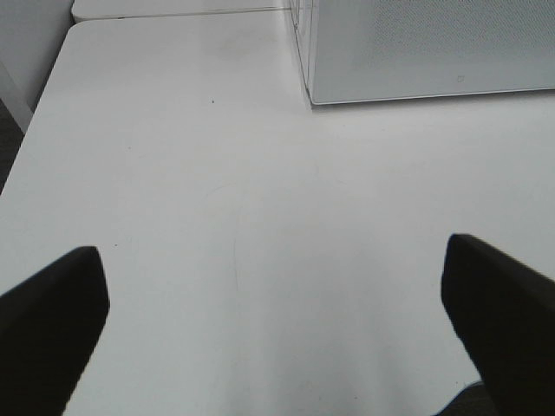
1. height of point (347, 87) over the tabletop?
3.4 cm
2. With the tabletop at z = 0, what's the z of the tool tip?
24.7 cm
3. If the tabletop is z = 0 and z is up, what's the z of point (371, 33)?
10.4 cm
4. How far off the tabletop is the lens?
36.1 cm
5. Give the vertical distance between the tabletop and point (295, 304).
0.0 cm
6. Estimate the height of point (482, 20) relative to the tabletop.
11.1 cm
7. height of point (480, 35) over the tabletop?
9.3 cm
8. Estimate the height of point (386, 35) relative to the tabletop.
10.0 cm
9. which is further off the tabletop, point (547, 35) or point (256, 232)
point (547, 35)
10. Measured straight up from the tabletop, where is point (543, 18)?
10.9 cm
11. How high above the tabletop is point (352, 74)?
5.3 cm
